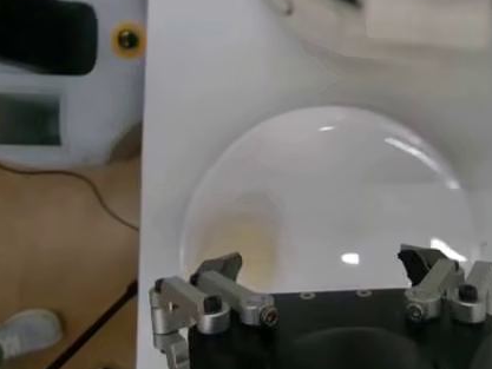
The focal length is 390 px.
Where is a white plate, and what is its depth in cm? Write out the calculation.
Location: (330, 188)
Opposite edges: (192, 203), (463, 193)
Size in pixels = √((463 − 192)² + (203 − 193)²) = 271 px
Physical size ≈ 29.2 cm
Depth = focal length × physical size / size in pixels = 390 × 29.2 / 271 = 42.0 cm
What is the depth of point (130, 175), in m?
1.13
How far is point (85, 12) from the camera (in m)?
0.88
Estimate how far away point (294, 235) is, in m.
0.42
